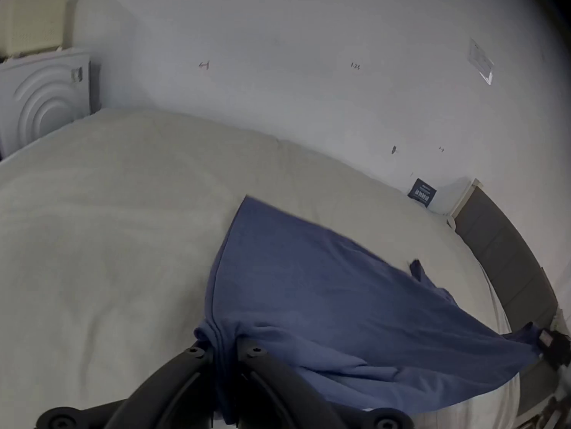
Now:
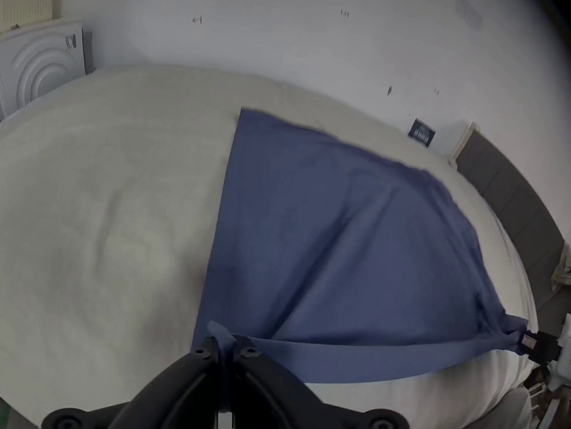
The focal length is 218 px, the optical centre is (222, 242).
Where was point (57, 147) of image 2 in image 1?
[45, 233]
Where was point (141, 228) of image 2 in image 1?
[119, 363]
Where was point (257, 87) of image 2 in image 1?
[257, 152]
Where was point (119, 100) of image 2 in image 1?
[112, 169]
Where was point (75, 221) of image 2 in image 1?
[61, 343]
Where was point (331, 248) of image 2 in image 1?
hidden
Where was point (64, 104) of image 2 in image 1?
[59, 160]
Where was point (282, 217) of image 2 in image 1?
hidden
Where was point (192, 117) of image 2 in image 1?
[180, 209]
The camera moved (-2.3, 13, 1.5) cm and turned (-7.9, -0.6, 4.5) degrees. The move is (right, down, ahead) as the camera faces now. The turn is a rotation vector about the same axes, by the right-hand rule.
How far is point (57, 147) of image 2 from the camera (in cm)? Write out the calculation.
In image 1: (45, 233)
Lens distortion: too large to triangulate
Depth ≈ 28.0 cm
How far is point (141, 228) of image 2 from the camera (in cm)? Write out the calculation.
In image 1: (119, 363)
Lens distortion: too large to triangulate
Depth ≈ 20.7 cm
